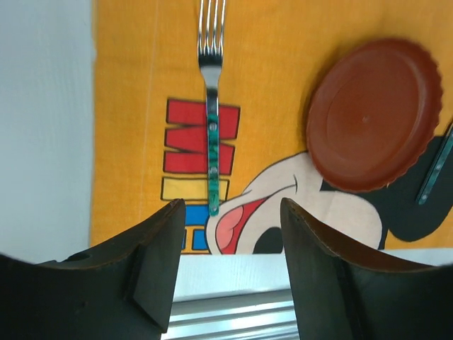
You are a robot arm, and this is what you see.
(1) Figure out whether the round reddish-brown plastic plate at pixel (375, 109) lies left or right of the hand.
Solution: Right.
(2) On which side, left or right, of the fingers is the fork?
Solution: Left.
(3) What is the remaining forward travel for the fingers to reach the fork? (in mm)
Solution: 169mm.
